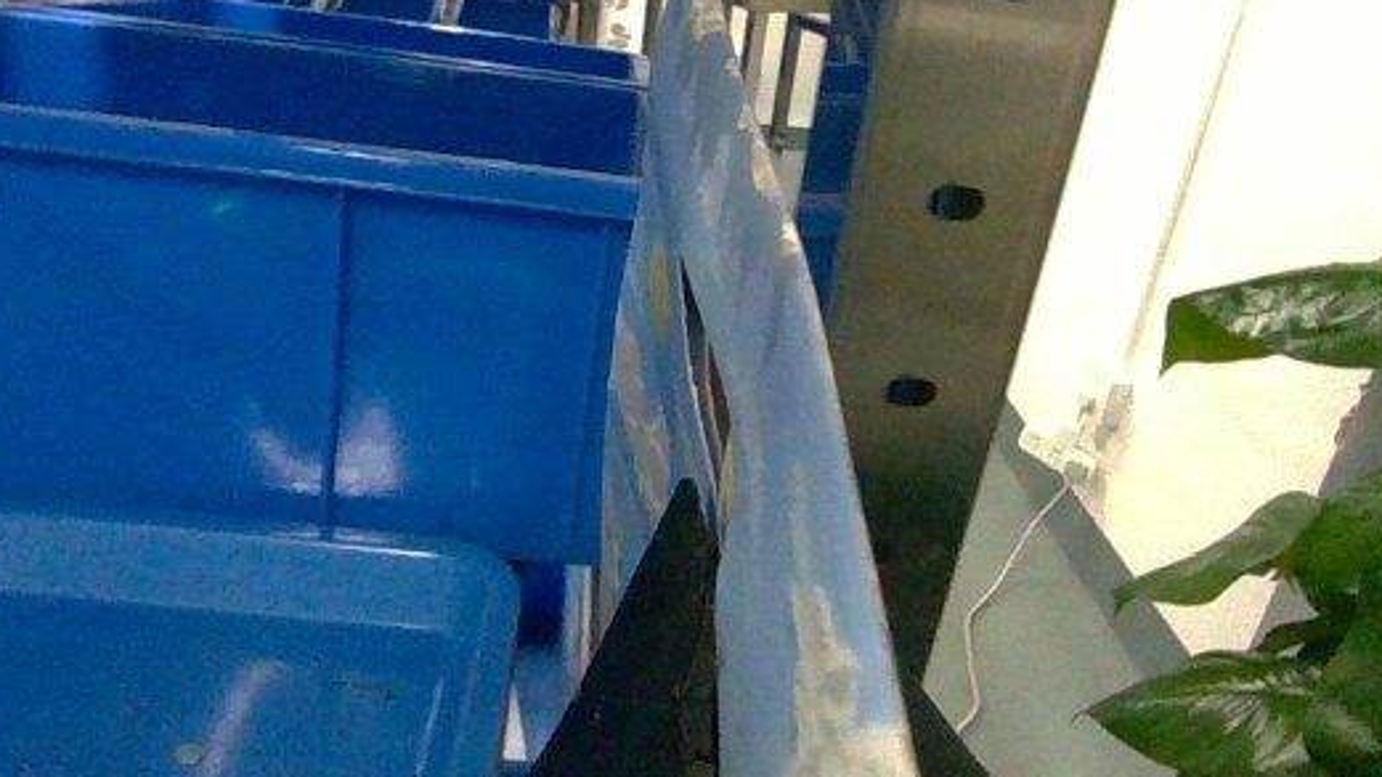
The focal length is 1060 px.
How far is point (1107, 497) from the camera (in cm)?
166.4
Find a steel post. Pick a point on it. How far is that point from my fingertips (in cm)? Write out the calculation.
Where the fingertips would meet: pixel (718, 501), depth: about 10.1 cm
Steel post: pixel (1030, 6), depth: about 21.6 cm
Ahead = object depth - fingertip depth = 21.6 - 10.1 = 11.5 cm
Right of the fingertips: about 7.4 cm
Down from the fingertips: about -7.5 cm
Straight-line distance = sqrt(ahead^2 + right^2 + down^2) = sqrt(11.5^2 + 7.4^2 + (-7.5)^2) = 15.6 cm
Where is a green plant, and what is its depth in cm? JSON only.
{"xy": [1322, 616], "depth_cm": 92.1}
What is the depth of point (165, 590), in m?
0.408
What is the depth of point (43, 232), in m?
0.385
